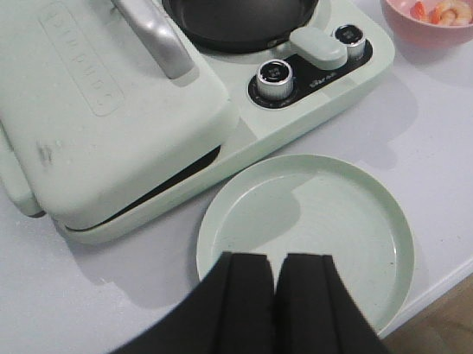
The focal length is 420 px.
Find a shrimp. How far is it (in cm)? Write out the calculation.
Location: (437, 16)
Edges: (432, 12), (472, 12)
Size in the image = 472 - 432 = 40 px
Physical size: about 4.6 cm
Distance from the camera = focal length * physical size / size in the image = 420 * 4.6 / 40 = 48.3 cm
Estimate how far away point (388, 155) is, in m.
0.43
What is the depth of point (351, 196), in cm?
39.7
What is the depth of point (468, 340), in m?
1.06
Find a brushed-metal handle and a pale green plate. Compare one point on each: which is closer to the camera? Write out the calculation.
Brushed-metal handle: pixel (147, 21), depth: about 30.2 cm
Pale green plate: pixel (317, 205), depth: about 39.4 cm
Depths: 30.2 < 39.4
Closer: brushed-metal handle
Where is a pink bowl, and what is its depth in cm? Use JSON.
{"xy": [427, 34], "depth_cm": 44.4}
